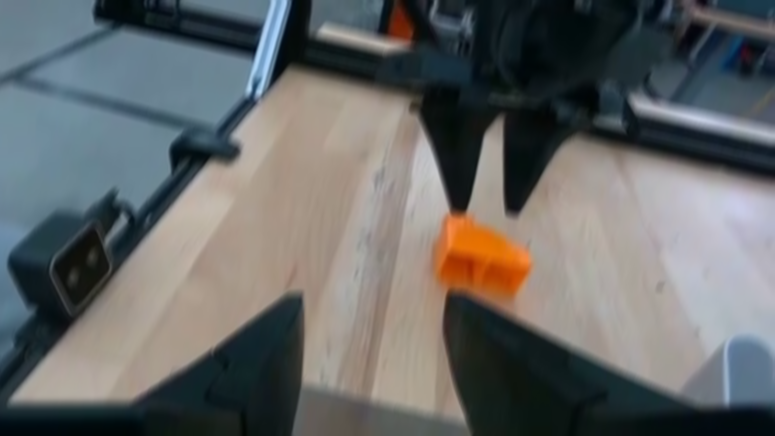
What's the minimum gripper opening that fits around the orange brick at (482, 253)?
About 4.8cm, judging by the image.
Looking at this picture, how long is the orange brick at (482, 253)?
Roughly 7.1cm.
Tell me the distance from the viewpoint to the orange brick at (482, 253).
32.9cm or so.
